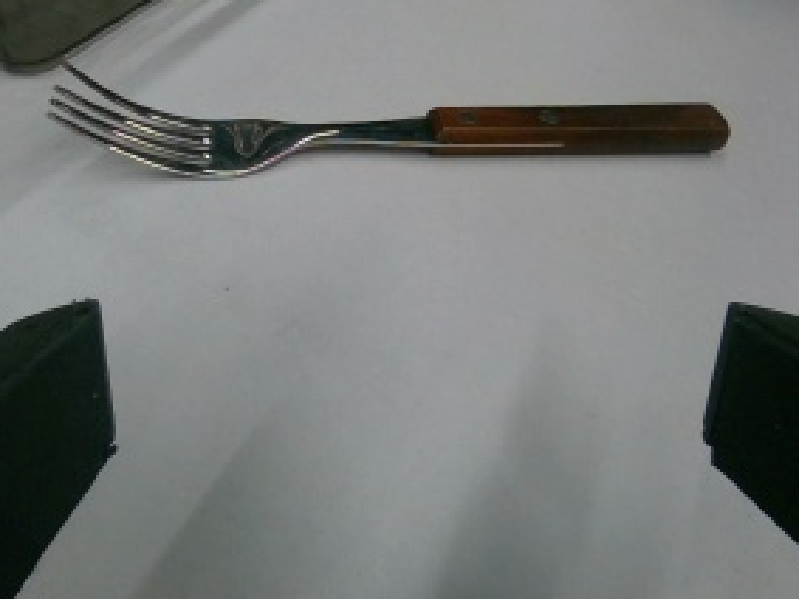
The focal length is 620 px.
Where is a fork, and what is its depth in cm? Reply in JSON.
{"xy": [201, 148], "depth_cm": 17.4}
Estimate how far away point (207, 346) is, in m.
0.141
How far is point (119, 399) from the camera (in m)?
0.131
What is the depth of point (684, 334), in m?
0.157
